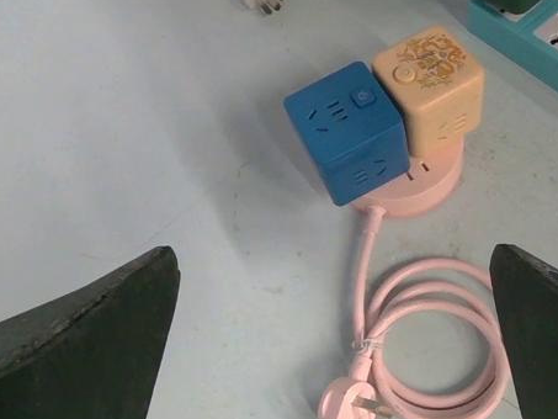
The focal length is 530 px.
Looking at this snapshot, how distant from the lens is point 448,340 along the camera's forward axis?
329 mm

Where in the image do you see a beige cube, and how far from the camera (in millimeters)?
(429,80), 314 millimeters

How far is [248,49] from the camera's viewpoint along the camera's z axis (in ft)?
1.602

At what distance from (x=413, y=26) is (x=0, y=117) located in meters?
0.397

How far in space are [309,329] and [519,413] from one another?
5.52 inches

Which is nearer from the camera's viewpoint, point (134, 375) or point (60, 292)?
point (134, 375)

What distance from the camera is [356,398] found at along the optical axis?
30.5 cm

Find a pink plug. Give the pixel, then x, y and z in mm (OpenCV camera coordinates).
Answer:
(355, 413), at (45, 118, 306)

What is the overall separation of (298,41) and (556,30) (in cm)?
21.7

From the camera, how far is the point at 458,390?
0.316m

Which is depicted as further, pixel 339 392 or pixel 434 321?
pixel 434 321

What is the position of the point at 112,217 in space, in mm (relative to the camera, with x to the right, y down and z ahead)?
(-132, 6, 447)

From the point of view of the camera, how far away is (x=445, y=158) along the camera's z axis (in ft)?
1.157

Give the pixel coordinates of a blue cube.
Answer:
[346,130]

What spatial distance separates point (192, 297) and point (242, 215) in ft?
0.232

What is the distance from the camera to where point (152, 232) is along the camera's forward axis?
430 mm

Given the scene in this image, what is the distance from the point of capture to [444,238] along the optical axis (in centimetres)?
36.0

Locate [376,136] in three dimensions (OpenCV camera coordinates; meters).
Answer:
(0.058, -0.044, 0.309)

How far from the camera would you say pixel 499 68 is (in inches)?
15.96
